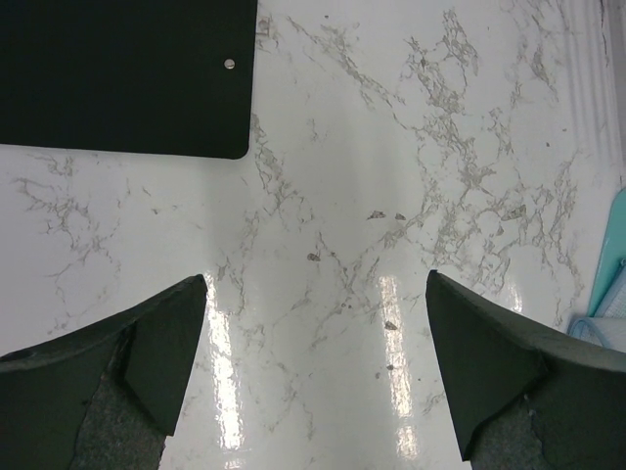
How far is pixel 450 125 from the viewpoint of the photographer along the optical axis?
32.8 centimetres

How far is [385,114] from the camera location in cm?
31.9

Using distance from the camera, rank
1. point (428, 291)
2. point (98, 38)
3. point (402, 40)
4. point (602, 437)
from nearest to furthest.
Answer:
point (602, 437)
point (428, 291)
point (98, 38)
point (402, 40)

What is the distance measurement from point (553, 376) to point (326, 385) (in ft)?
0.841

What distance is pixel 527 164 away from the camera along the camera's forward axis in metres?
0.338

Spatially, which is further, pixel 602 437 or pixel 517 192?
pixel 517 192

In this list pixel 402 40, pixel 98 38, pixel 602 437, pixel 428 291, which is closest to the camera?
pixel 602 437

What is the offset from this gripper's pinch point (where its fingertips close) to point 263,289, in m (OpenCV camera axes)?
(-0.041, 0.023, 0.150)

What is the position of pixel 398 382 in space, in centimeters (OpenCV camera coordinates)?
(6.6, 12.0, 31.4)

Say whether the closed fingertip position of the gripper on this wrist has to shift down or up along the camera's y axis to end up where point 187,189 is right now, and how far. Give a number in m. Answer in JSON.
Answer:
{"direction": "up", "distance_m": 0.054}

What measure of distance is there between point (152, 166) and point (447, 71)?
25.7cm

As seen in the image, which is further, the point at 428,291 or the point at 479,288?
the point at 479,288

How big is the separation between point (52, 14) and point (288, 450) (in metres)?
0.372

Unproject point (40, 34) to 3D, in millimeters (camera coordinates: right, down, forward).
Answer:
(-202, -146, 275)

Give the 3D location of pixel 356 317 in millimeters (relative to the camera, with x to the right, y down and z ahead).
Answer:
(31, 66, 310)

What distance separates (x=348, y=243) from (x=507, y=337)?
22.7 centimetres

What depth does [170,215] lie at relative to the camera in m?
0.291

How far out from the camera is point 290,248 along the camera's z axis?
30.4 cm

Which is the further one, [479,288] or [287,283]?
[479,288]

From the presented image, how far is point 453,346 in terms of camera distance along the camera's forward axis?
0.393 feet

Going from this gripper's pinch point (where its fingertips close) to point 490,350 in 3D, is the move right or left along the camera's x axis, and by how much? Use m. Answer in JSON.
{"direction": "right", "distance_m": 0.044}

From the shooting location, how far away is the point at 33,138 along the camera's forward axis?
0.273 meters

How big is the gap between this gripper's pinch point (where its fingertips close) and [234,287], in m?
0.161

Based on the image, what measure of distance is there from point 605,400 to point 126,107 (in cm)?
31.5

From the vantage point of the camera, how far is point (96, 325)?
96 millimetres

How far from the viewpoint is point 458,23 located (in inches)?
13.08

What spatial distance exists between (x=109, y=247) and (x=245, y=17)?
0.203 m
